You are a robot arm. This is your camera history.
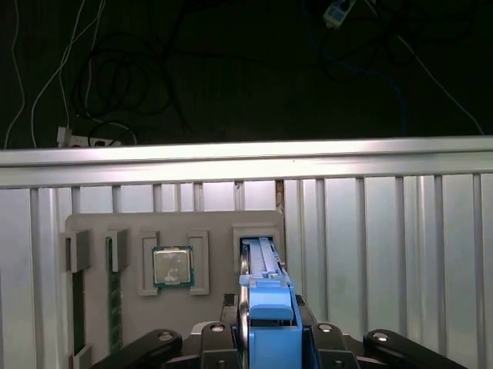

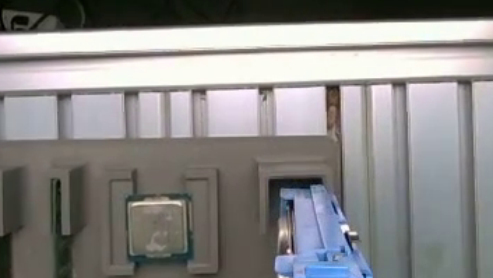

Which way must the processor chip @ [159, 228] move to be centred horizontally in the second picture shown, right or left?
Right
